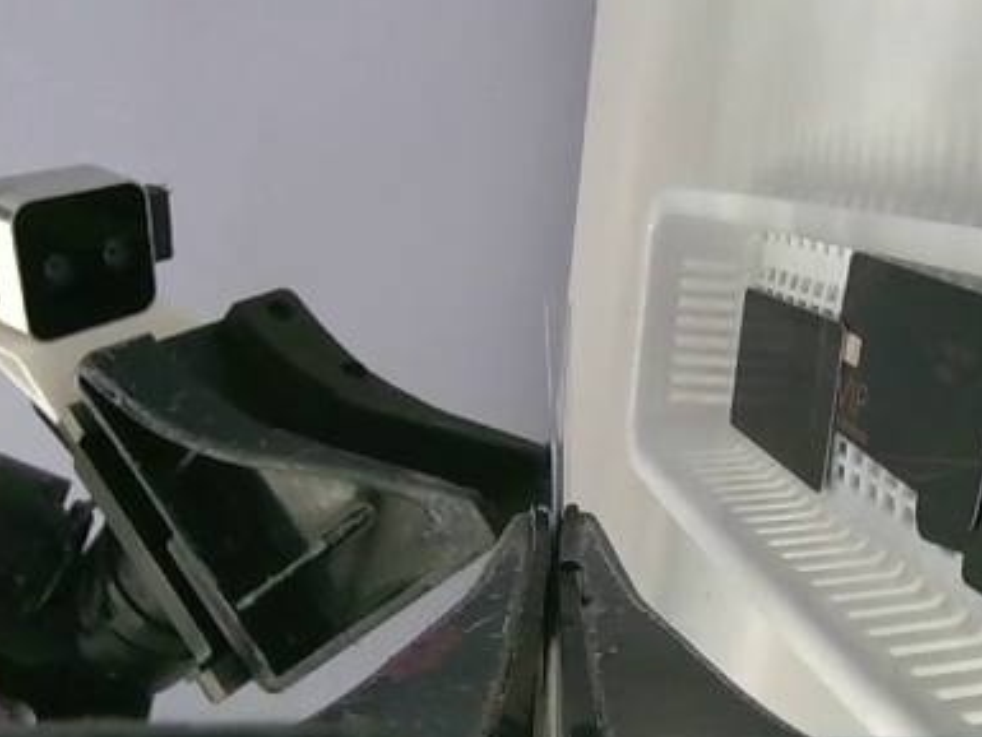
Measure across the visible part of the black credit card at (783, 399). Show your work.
True size ≈ 5.3 cm
Edges: (776, 460), (795, 306)
Size in the image = √((795 - 776)² + (460 - 306)²) = 155 px
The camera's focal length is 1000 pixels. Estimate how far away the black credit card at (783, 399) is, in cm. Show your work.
Distance from the camera = focal length × true size / size in the image = 1000 × 5.3 / 155 = 34.2 cm
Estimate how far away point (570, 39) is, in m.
0.681
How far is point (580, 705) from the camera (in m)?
0.080
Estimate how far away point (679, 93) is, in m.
0.469
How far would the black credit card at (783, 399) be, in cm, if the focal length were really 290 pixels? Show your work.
Distance from the camera = focal length × true size / size in the image = 290 × 5.3 / 155 = 9.9 cm
